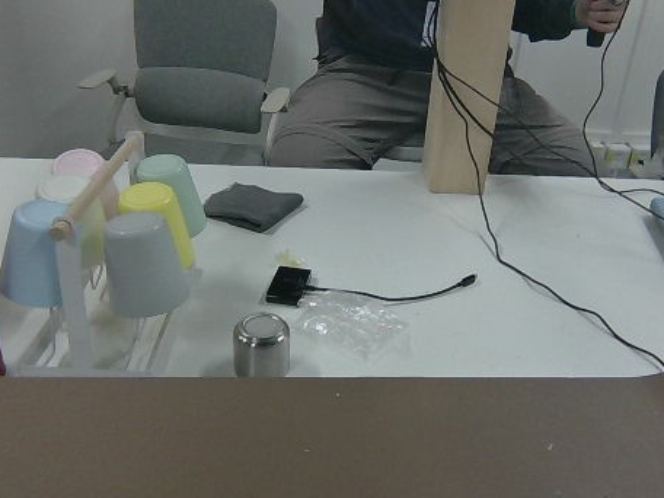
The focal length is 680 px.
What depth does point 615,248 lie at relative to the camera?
3.267 ft

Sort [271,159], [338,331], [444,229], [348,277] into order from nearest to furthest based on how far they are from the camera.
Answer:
[338,331]
[348,277]
[444,229]
[271,159]

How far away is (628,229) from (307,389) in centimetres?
73.2

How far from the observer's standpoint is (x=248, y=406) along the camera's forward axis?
509 millimetres

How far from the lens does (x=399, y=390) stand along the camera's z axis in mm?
534

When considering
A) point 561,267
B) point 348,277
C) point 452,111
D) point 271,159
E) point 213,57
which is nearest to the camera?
point 348,277

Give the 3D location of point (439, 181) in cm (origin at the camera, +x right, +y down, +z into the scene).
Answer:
(18.1, -11.4, 113.5)

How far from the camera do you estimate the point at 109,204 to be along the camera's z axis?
2.373 feet

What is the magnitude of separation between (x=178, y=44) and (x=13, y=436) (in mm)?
1784

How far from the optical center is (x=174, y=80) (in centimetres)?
207.8

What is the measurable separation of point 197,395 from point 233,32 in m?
1.730

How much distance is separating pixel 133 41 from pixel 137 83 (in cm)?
19.3

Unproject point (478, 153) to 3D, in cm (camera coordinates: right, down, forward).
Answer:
(24.2, -15.8, 111.0)

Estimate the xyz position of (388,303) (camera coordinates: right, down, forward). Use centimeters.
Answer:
(6.9, 6.7, 82.6)

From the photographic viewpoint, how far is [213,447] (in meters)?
0.473

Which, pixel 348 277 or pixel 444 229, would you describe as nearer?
pixel 348 277

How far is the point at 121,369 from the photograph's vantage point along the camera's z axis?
0.680 metres

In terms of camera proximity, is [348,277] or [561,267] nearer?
[348,277]

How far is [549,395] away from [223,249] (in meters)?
0.514

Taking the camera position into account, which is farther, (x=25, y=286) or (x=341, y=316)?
(x=341, y=316)

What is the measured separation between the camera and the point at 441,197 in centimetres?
112.4

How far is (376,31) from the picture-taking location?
1331 mm

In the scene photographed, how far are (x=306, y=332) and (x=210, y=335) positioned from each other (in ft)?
0.346
